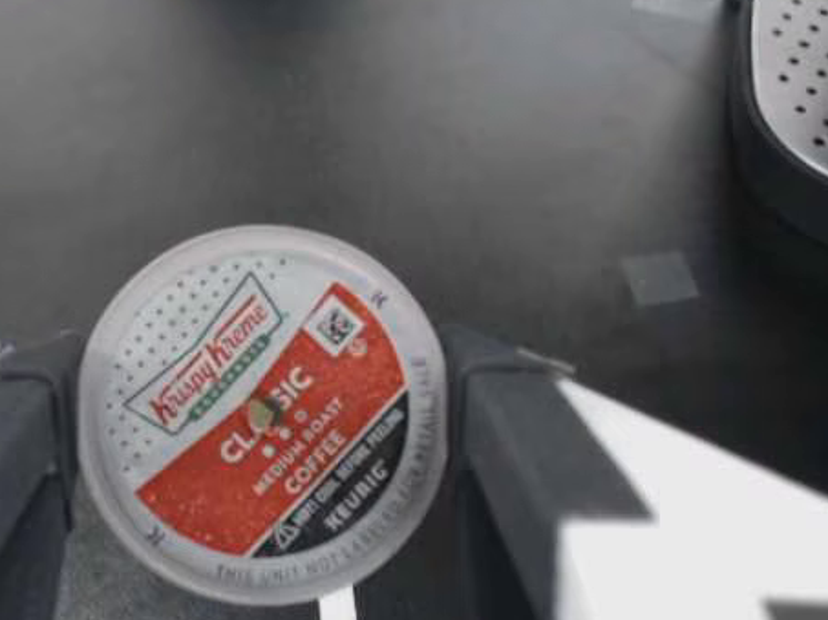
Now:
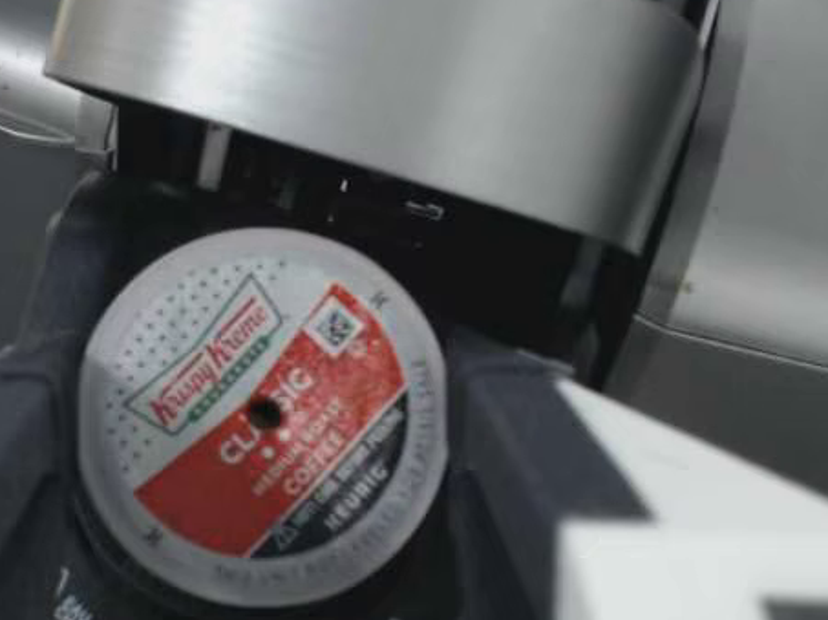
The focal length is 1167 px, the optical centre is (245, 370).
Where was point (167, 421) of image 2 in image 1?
moved
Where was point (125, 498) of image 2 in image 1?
moved
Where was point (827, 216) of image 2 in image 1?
out of view
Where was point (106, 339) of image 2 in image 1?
moved
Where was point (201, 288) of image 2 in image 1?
moved
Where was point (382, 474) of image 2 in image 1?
moved
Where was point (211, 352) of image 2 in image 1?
moved
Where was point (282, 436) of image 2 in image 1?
moved
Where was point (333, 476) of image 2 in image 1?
moved
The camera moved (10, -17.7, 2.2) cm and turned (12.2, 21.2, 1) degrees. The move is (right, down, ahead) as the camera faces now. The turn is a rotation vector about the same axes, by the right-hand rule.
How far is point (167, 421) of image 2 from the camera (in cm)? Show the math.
Match in image 1: it moved, so can't triangulate
Depth by eye ≈ 12.0 cm
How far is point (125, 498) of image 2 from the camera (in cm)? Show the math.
Match in image 1: it moved, so can't triangulate
Depth by eye ≈ 12.2 cm
